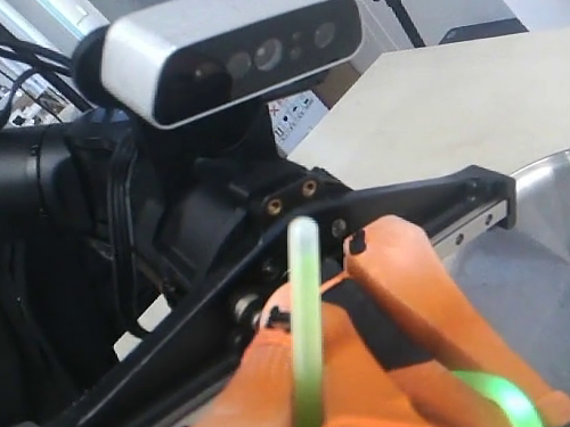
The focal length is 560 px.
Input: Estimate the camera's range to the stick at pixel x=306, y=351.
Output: 90 millimetres
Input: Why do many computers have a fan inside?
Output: A fan moves air over the hot parts so they don't overheat.
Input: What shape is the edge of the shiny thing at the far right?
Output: Curved, like part of a circle
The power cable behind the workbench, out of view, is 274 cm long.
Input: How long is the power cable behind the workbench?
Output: 274 cm
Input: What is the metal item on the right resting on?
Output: On the pale tabletop
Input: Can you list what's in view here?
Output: There is a black robot arm with a silver and black camera, orange gripper fingers, a pale green stick, a shiny metal dish and a light-coloured table.
